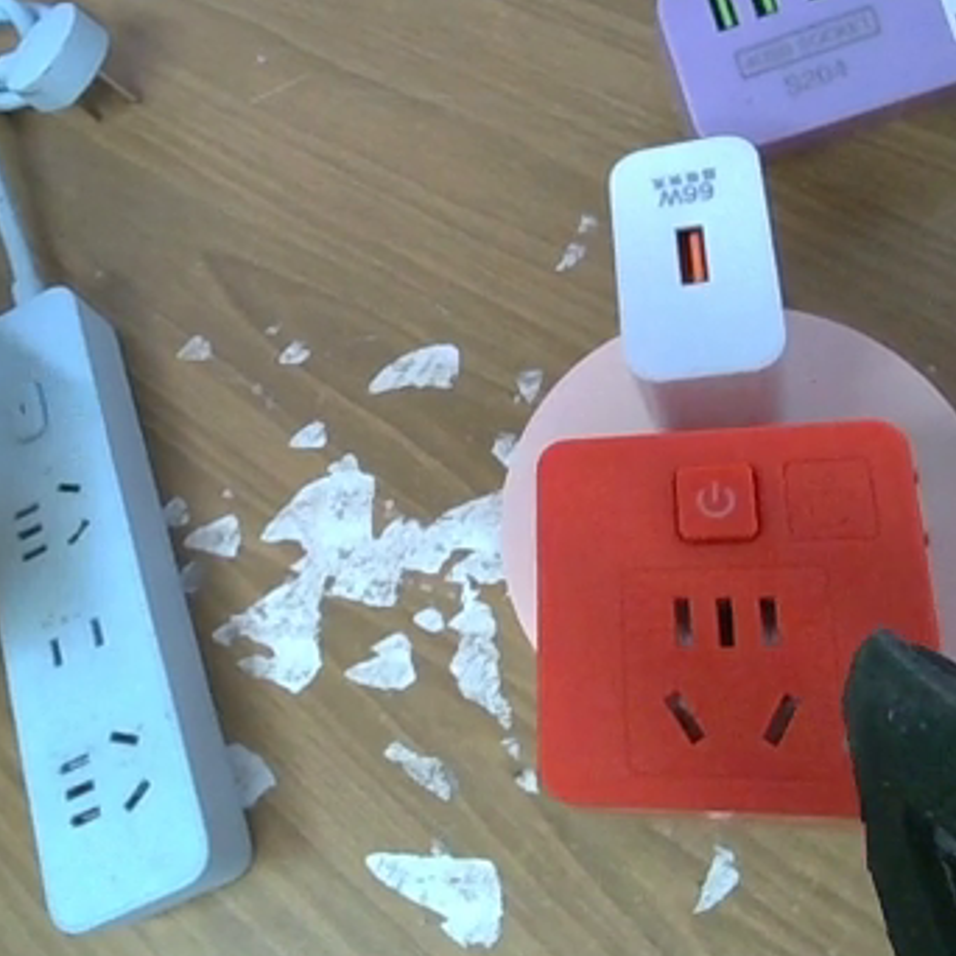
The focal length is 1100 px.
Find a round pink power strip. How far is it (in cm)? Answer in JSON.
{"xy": [839, 378], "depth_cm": 23.2}
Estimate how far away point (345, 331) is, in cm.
31.9
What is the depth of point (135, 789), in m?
0.255
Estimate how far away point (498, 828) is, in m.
0.249
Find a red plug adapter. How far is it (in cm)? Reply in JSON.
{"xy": [722, 568], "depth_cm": 17.0}
